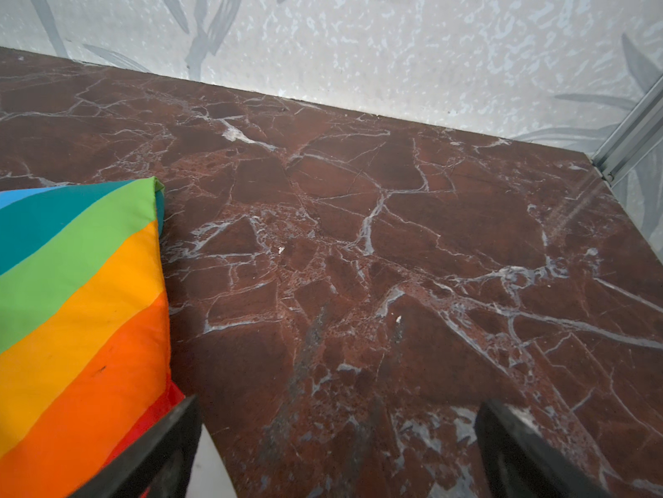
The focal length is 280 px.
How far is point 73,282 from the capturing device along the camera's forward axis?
0.494 ft

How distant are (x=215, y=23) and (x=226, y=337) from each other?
0.387 m

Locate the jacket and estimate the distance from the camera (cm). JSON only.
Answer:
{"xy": [56, 302], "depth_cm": 14.3}

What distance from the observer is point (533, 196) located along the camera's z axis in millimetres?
297

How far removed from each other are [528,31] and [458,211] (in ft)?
0.758

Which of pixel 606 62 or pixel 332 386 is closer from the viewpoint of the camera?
pixel 332 386

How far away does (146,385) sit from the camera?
12.2 cm

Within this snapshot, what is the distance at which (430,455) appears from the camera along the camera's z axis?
149 mm

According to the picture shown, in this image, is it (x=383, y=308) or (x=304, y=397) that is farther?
(x=383, y=308)

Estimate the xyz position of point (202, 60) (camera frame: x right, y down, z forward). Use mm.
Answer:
(-183, -250, 401)

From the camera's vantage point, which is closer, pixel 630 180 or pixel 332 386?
pixel 332 386

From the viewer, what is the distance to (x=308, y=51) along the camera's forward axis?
1.223ft

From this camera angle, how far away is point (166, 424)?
0.079 m

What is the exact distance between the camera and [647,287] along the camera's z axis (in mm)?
234

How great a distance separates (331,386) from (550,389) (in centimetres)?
14.0

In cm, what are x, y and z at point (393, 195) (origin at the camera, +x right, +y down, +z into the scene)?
(6.1, -4.9, 27.6)

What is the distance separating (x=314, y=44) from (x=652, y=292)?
42.8cm

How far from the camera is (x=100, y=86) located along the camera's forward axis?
0.352 metres
